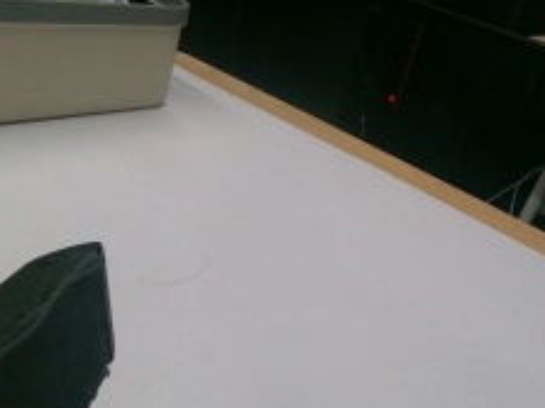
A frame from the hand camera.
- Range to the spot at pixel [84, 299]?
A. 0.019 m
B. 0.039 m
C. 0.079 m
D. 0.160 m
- C.
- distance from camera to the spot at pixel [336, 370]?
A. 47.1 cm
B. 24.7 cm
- B.
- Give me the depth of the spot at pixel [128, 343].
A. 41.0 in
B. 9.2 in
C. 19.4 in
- B.
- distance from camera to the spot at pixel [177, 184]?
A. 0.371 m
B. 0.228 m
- A.
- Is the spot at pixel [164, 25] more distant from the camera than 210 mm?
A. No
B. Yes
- B.
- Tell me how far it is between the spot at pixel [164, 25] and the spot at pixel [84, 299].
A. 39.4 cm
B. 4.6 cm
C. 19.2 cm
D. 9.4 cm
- A.
